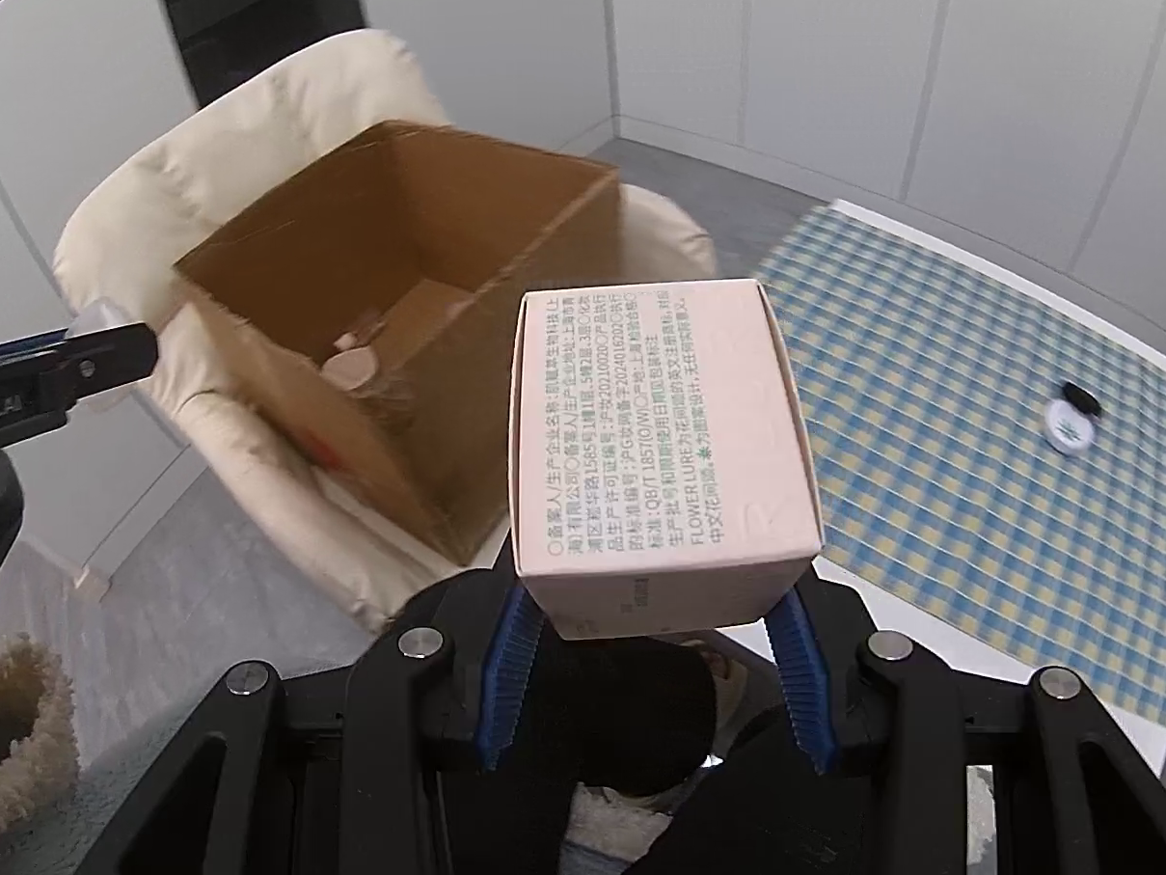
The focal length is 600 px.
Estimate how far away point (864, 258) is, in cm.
63.9
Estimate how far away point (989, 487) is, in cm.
44.6
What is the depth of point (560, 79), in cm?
146.0
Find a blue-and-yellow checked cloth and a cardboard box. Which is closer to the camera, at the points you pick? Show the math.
Blue-and-yellow checked cloth: at (926, 368), depth ≈ 53.4 cm
Cardboard box: at (664, 481), depth ≈ 8.3 cm
Depths: 8.3 < 53.4
Closer to the camera: cardboard box
